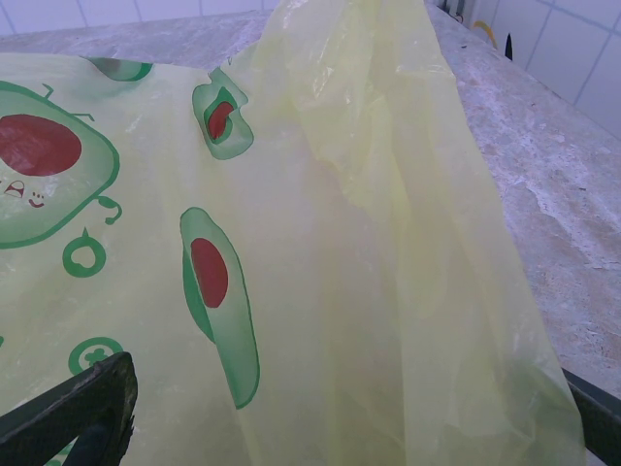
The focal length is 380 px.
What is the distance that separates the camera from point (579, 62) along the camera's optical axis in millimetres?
333

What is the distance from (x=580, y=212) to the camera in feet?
0.63

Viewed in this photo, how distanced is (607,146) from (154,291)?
0.880ft

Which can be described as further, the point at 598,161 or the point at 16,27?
the point at 16,27

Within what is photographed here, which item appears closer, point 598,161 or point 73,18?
point 598,161

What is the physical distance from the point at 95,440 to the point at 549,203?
21.3cm

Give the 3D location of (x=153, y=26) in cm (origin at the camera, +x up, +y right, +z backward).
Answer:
(22.5, -17.5, -40.9)

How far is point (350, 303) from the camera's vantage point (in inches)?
6.18

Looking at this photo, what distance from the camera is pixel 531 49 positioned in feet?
1.27

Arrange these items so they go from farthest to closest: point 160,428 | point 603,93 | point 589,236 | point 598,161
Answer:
1. point 603,93
2. point 598,161
3. point 589,236
4. point 160,428

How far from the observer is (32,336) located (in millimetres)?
132

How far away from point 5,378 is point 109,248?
56 mm

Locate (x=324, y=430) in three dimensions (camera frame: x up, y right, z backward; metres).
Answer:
(-0.065, 0.003, -0.125)

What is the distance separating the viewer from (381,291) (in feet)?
0.52

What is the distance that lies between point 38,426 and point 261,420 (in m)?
0.07

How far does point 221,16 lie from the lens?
0.42 metres

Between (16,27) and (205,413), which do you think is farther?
(16,27)

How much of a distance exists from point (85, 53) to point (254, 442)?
39.4 cm

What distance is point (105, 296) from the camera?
0.15 m

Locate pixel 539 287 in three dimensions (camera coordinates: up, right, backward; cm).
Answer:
(-2.3, 9.6, -16.0)

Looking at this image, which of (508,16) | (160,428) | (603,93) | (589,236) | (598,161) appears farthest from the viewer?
(508,16)

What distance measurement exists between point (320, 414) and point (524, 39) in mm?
437

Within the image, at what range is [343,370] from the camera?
13.9cm
